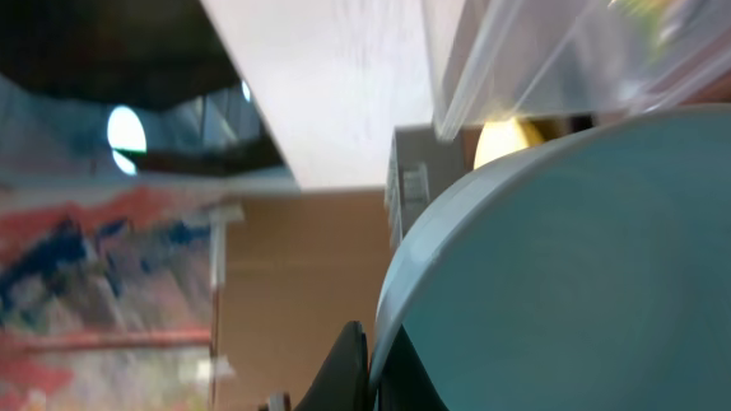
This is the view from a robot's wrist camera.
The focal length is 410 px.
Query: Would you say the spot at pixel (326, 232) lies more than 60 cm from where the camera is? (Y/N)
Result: Y.
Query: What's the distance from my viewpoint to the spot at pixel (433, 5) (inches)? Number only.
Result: 22.1
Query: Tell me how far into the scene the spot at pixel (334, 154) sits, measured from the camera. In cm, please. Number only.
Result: 103.0
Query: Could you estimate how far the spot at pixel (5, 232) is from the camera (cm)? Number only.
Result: 123.3
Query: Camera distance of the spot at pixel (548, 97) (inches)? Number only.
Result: 8.4
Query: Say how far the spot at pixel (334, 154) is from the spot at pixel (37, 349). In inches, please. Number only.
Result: 40.6
